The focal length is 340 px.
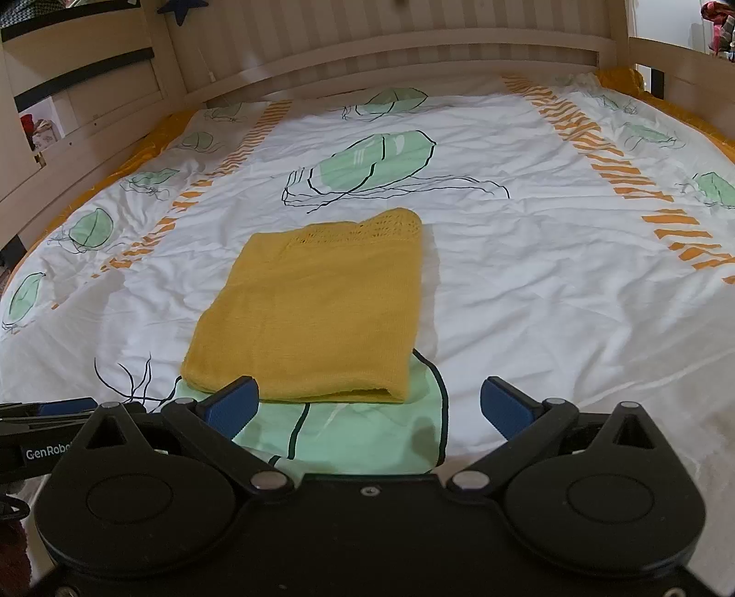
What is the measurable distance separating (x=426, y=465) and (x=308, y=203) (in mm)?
428

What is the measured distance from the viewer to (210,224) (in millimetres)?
511

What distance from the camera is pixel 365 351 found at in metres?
0.230

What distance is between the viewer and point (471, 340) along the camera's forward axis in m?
0.234

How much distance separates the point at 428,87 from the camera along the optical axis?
916 millimetres

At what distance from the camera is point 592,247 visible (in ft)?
0.942

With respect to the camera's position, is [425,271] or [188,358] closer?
[188,358]

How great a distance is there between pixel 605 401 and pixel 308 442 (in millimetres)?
189

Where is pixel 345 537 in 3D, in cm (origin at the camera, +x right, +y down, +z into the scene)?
(-0.4, 3.6, 4.4)

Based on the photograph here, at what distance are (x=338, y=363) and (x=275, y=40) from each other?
1358 millimetres

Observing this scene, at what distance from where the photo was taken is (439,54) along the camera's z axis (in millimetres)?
1002

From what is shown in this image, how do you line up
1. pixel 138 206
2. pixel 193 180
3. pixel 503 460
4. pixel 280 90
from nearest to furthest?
pixel 503 460 → pixel 138 206 → pixel 193 180 → pixel 280 90

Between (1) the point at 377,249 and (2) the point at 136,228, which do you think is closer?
(1) the point at 377,249

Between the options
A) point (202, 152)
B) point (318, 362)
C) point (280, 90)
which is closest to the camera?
point (318, 362)

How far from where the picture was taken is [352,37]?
3.249 feet

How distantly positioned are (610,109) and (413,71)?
2.341ft

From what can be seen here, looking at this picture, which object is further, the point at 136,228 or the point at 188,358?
the point at 136,228

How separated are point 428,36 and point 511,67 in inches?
12.42

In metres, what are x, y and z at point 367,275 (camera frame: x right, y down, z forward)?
(-0.005, -0.024, 0.285)

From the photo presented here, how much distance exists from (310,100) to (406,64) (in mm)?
385

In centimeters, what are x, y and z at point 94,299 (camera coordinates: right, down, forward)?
(-34.3, -0.6, 32.3)

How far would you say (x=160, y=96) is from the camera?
0.999 meters

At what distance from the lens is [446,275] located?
29.5cm
